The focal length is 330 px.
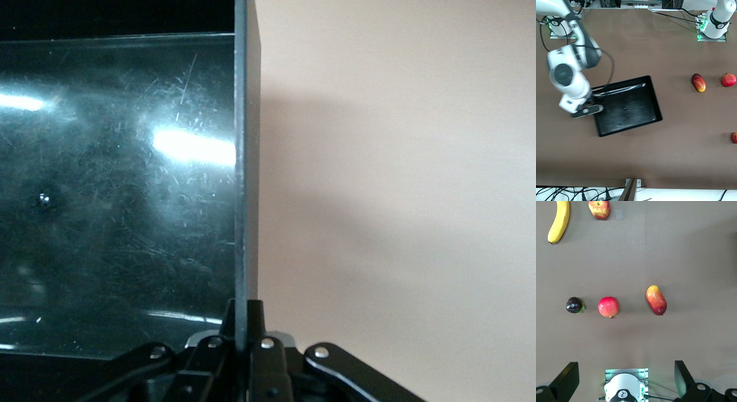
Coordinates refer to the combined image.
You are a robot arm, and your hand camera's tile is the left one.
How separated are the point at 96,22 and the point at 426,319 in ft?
1.290

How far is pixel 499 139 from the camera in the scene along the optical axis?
0.315m

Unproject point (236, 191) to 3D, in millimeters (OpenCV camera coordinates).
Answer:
(-12, -4, 116)

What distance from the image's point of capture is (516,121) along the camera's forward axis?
312 millimetres

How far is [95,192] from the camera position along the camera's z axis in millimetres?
212

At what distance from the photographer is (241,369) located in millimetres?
119

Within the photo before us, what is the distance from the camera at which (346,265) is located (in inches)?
13.42

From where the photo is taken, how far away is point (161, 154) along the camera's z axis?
8.17 inches

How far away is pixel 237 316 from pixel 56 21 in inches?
7.90

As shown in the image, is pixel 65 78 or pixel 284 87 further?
pixel 284 87

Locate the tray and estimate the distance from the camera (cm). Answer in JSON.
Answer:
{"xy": [109, 210], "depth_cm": 21.3}

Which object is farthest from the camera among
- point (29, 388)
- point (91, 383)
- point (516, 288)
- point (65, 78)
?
point (516, 288)

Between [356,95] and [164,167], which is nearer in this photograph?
[164,167]

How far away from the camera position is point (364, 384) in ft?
0.314

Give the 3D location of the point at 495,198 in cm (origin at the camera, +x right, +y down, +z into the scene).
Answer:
(22.9, -0.4, 32.6)

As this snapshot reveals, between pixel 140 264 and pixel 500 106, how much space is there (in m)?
0.349

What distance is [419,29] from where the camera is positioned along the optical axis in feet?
0.978

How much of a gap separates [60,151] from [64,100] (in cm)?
3.3
